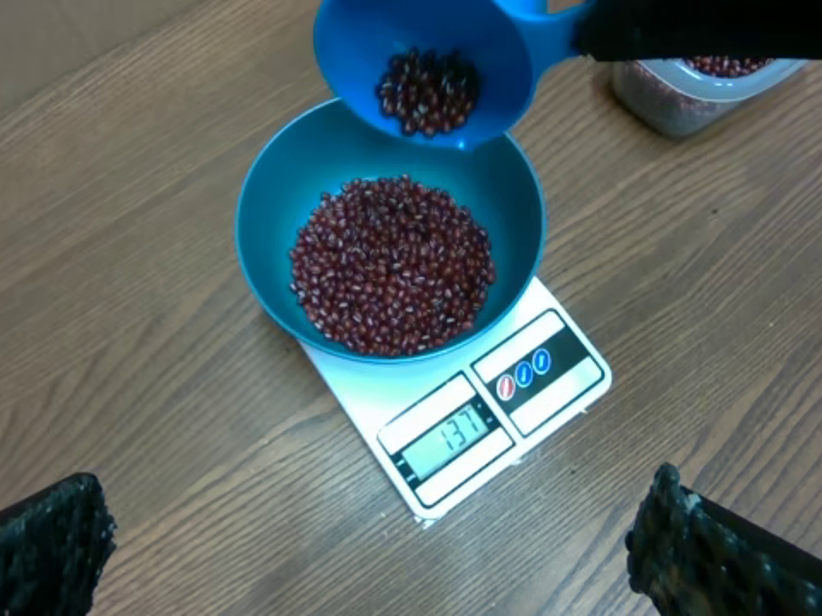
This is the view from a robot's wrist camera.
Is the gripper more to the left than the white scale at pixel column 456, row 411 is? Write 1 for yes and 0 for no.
1

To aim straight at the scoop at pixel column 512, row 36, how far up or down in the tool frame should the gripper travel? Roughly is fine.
3 inches up

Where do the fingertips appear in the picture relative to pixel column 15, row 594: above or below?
Above

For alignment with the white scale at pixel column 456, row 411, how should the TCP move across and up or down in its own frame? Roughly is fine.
2 inches right / 5 inches down

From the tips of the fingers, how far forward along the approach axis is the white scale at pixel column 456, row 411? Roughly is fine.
Approximately 8 inches

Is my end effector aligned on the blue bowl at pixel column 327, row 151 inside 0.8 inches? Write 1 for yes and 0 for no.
0

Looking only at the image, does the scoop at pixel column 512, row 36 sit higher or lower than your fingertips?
Higher

